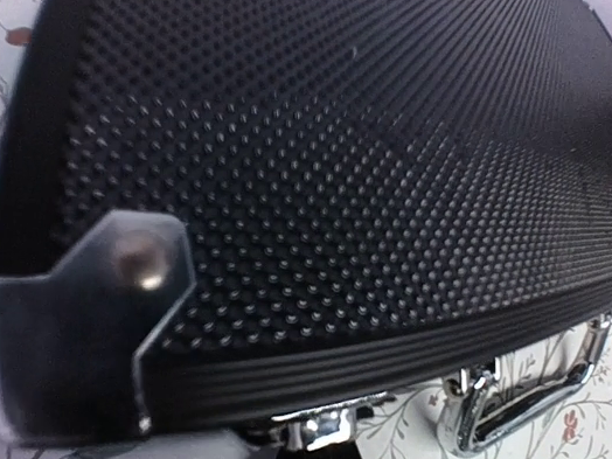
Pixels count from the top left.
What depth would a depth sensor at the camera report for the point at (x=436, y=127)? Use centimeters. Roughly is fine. 6
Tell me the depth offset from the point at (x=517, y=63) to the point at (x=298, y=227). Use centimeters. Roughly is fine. -5
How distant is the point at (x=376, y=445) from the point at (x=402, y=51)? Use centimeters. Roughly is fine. 10
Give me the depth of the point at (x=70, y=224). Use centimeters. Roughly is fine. 3
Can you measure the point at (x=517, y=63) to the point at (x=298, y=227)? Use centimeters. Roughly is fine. 8
